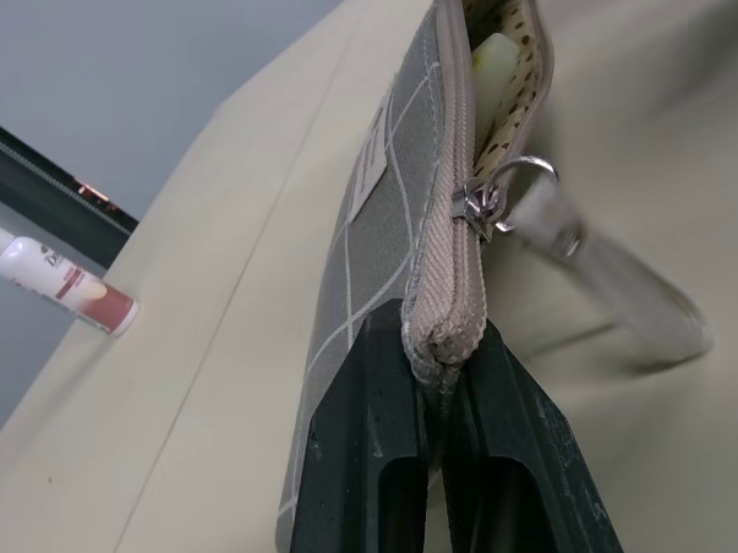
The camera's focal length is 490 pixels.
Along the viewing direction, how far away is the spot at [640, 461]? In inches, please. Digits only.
3.9
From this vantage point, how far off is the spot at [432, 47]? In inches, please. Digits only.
5.1
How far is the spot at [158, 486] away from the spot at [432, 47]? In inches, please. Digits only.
9.2
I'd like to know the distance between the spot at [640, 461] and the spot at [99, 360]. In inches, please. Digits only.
18.1
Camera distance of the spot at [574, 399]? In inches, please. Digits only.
4.6
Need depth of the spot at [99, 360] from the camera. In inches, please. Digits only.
17.5
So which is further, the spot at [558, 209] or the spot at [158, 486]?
spot at [158, 486]
